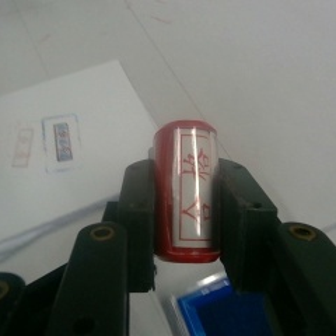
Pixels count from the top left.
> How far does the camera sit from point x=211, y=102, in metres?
In camera coordinates, point x=211, y=102 has a depth of 0.24 m.
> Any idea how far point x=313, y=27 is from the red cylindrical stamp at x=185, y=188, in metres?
The distance of point x=313, y=27 from the red cylindrical stamp at x=185, y=188 is about 0.27 m.
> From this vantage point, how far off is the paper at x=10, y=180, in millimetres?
The paper at x=10, y=180 lies at roughly 186 mm from the camera.
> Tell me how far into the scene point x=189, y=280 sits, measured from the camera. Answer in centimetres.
Point x=189, y=280 sits 18 cm from the camera.
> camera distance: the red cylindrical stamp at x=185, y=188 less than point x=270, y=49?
Yes.
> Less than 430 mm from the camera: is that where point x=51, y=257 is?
Yes.
